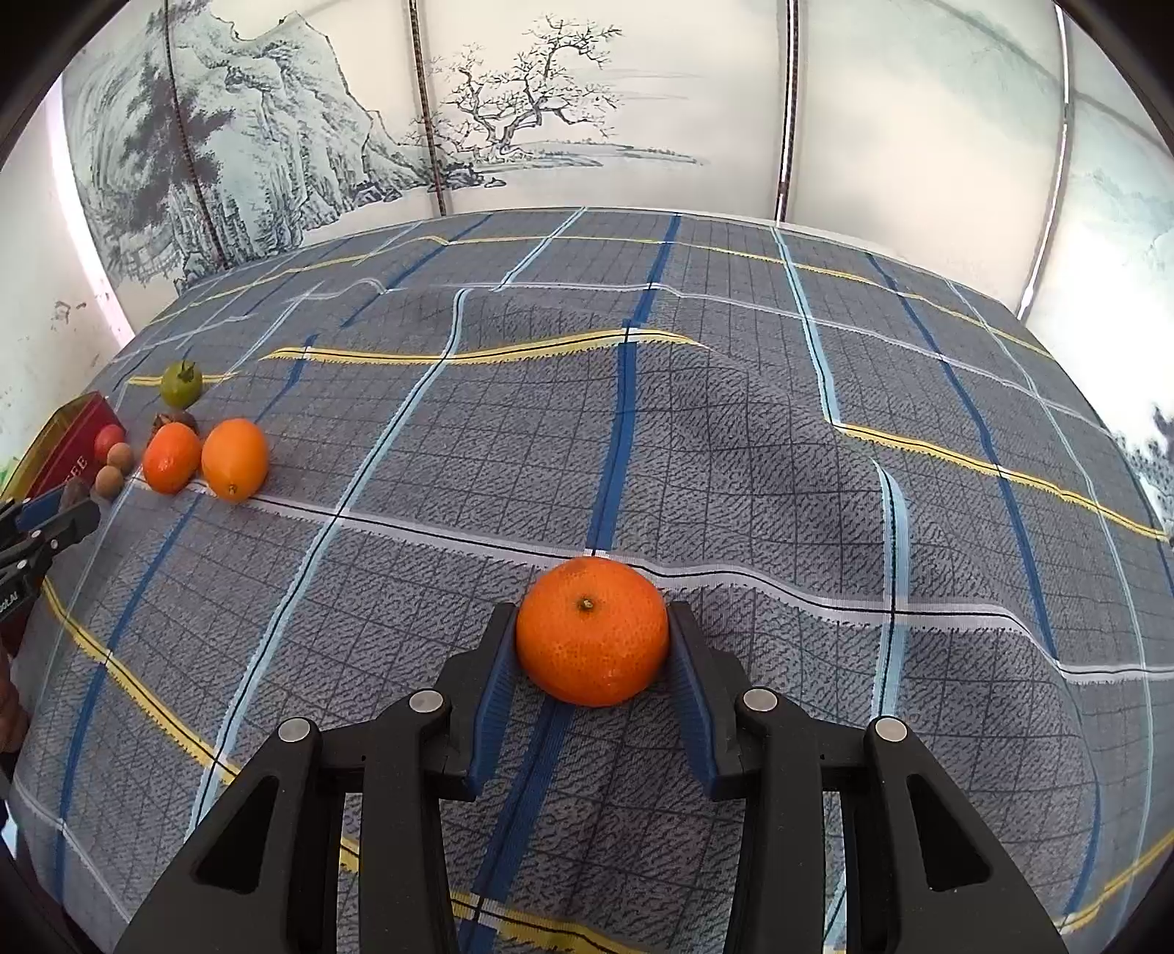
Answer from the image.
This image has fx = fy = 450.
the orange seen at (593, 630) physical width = 3.7 centimeters
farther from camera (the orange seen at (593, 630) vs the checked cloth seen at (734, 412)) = the checked cloth
